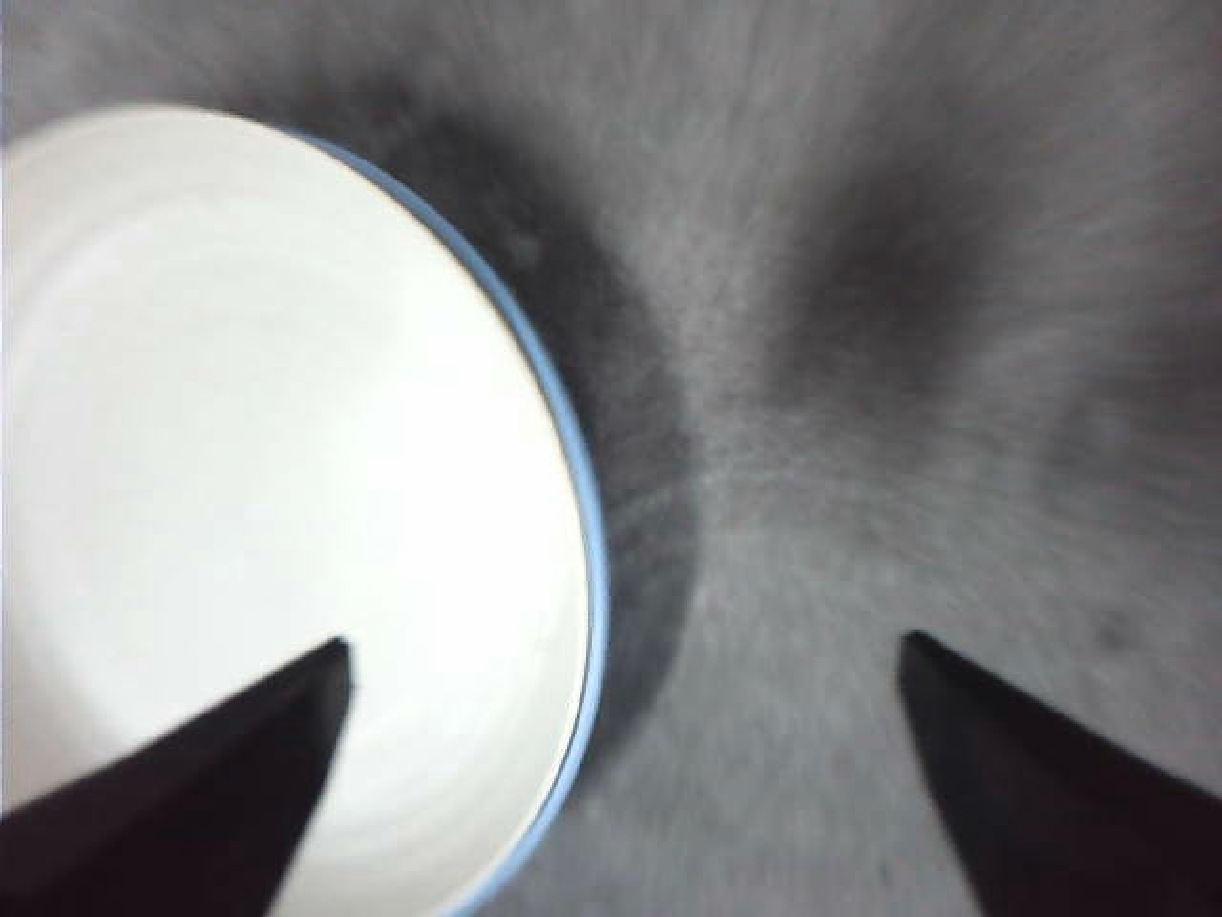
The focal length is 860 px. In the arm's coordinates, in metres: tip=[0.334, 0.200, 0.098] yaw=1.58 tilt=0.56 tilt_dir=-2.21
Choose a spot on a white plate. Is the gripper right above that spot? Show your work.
White plate: at (249, 476)
Spot straight below the gripper: (769, 583)
Error right in the picture ≈ -0.131 m
Error up in the picture ≈ 0.018 m
Picture right, in the arm's axes = (cos(yaw), sin(yaw)) = (cos(1.58), sin(1.58)) = (-0.009, 1.000)
Picture up, in the arm's axes = (-sin(yaw), cos(yaw)) = (-1.000, -0.009)
Move = error right × picture right + error up × picture up = -0.131 × (-0.009, 1.000) + 0.018 × (-1.000, -0.009) = (-0.017, -0.131) m
New position = tip + move = (0.334, 0.200) + (-0.017, -0.131) = (0.317, 0.069) m
Distance to move = √((-0.017)² + (-0.131)²) = 0.132 m
Lined up (within 0.02 m)? 0.132 ≥ 0.02, so no
